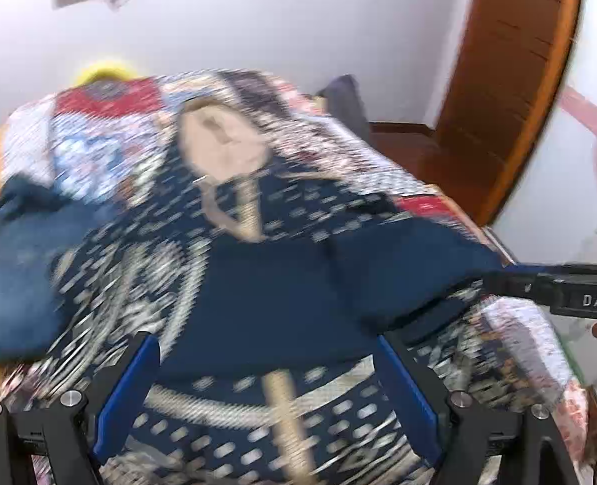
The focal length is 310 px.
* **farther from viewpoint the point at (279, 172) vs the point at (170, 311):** The point at (279, 172)
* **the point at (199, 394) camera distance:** 194 millimetres
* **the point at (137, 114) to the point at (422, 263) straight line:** 555 millimetres
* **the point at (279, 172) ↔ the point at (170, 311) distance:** 191 millimetres
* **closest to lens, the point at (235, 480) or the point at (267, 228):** The point at (235, 480)
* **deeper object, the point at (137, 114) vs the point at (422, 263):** The point at (137, 114)
